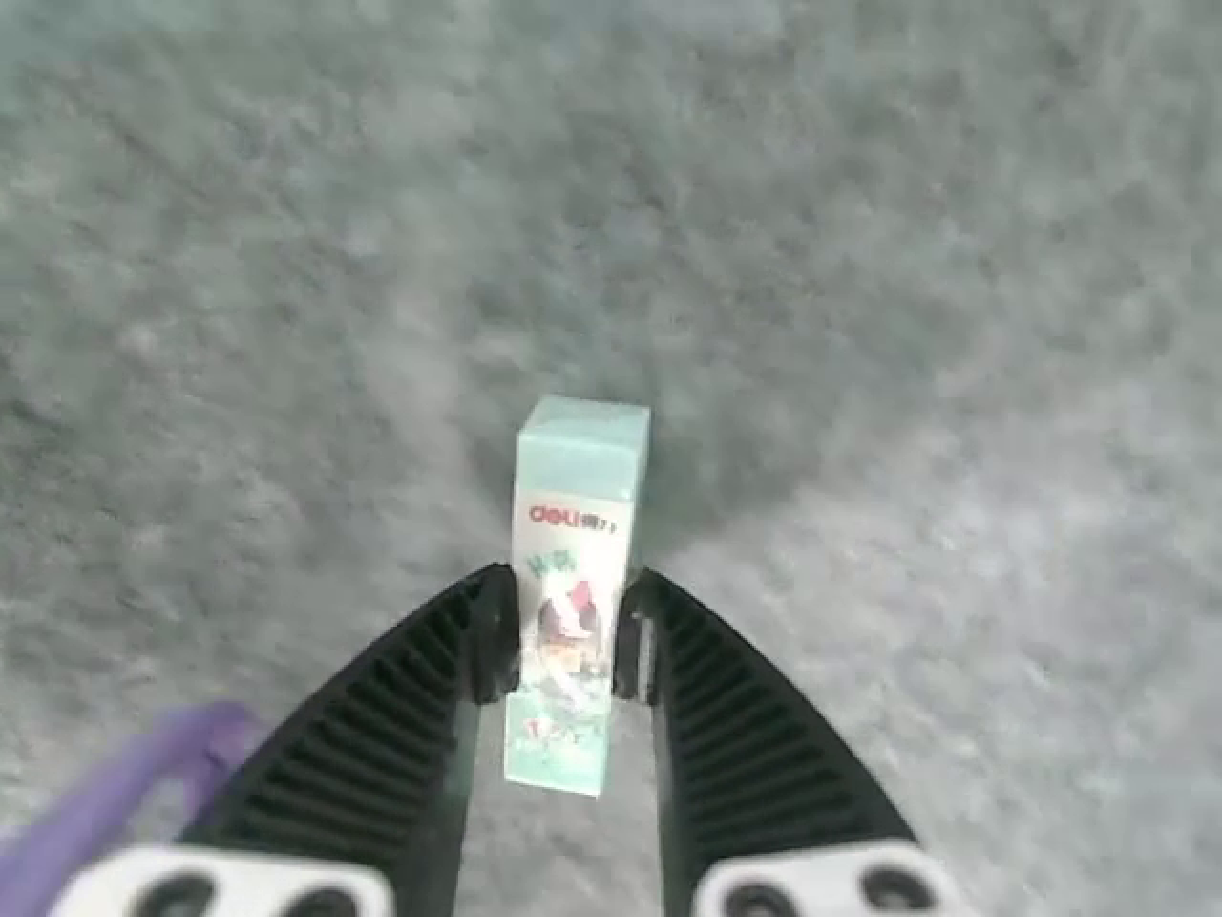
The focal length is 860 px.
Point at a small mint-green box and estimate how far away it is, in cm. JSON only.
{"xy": [583, 449], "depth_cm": 10.9}
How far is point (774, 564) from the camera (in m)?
0.133
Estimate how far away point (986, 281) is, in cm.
11.7
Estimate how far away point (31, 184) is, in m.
0.112
